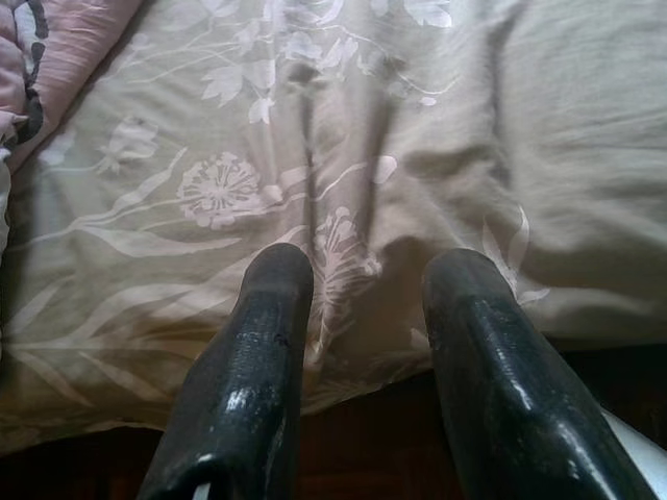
What depth would a depth sensor at the camera report for pixel (509, 210) in millimetres? No need to be exact. Tell me briefly.
=> 254 millimetres or so.
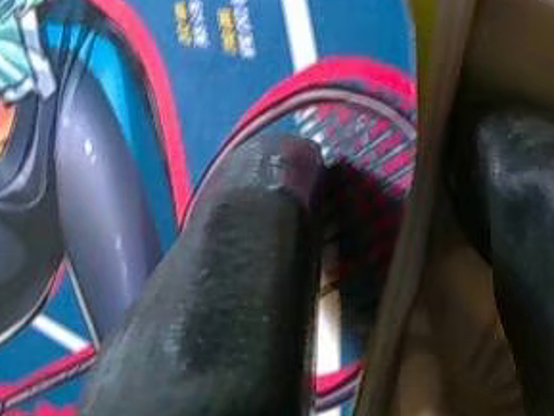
What depth would a depth sensor at the camera report for pixel (409, 323) in millimetres? No need to be exact. Tell me briefly.
=> 99 millimetres or so.
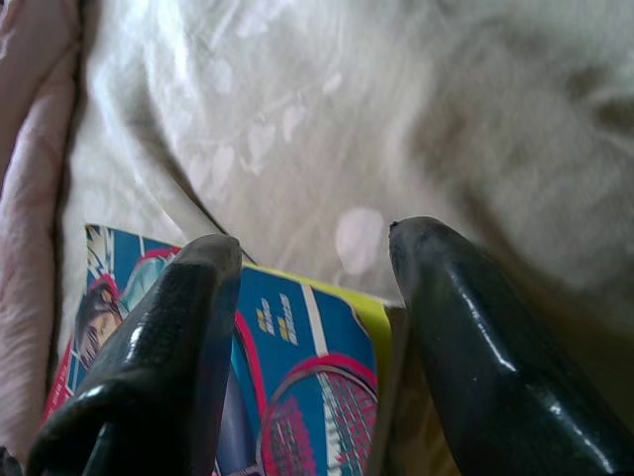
What depth would a depth sensor at the camera report for pixel (595, 151) in millimetres? No need to be exact. Tell me briefly.
=> 91 millimetres or so.
